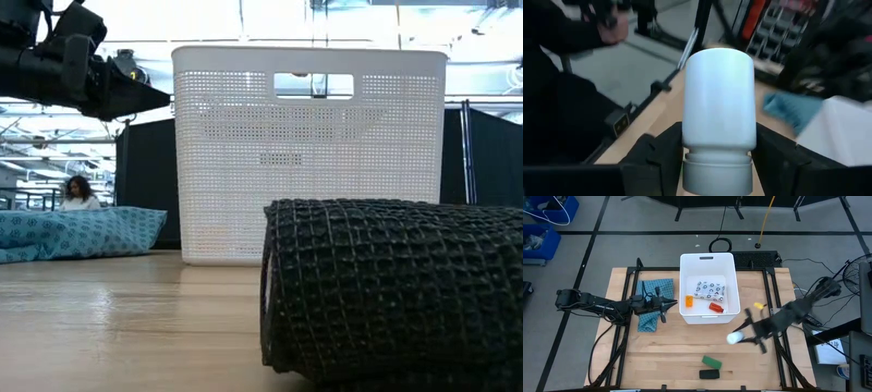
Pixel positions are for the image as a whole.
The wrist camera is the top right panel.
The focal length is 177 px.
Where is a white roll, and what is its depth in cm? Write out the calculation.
Position in the image: (719, 98)
Opposite edges: (682, 122), (755, 122)
Span in pixels = 755 − 682 = 73 px
Physical span ≈ 3.8 cm
Depth = focal length × physical span ÷ span in pixels = 177 × 3.8 ÷ 73 = 9.2 cm
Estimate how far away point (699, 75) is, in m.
0.095
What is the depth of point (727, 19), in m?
0.586
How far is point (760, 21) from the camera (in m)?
2.068
